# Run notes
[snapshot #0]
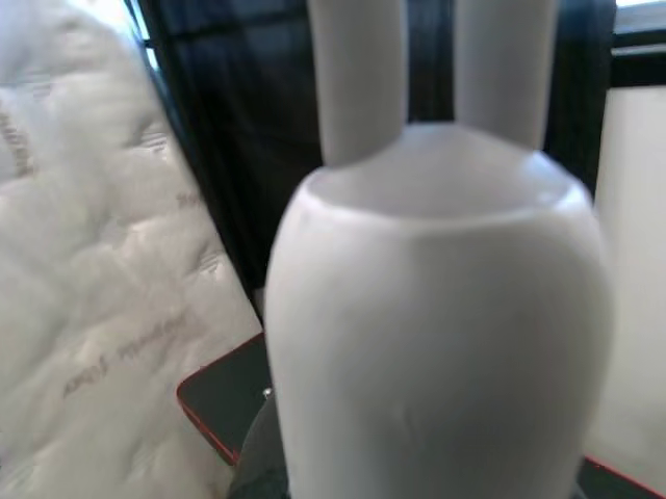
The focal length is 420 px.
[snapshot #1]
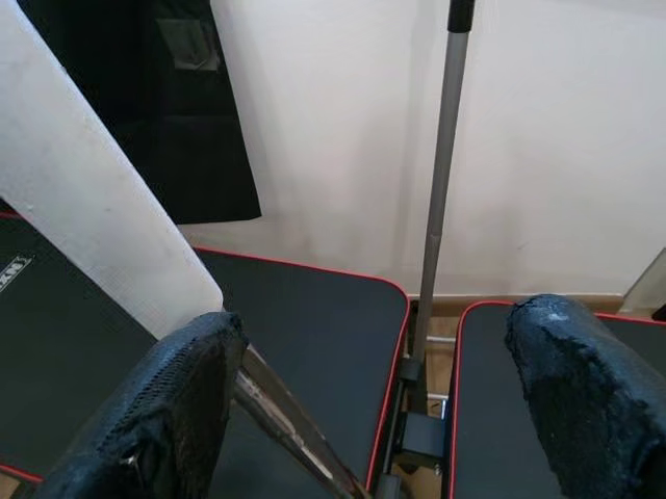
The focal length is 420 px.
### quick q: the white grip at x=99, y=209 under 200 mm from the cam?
Yes

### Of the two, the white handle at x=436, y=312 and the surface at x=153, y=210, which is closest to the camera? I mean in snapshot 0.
white handle at x=436, y=312

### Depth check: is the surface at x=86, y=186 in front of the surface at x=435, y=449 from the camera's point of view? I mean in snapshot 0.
No

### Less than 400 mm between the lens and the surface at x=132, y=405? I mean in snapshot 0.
No

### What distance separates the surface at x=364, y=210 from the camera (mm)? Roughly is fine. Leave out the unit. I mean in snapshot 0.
97

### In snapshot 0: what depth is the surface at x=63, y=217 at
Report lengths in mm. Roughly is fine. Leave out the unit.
651

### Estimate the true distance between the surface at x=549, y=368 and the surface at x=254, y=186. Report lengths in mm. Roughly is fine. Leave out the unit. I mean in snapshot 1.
607

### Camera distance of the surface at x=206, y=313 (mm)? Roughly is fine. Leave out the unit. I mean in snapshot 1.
89

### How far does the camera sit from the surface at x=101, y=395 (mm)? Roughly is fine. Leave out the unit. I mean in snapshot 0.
681

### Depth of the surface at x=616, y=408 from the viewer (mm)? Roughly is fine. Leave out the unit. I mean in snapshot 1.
64

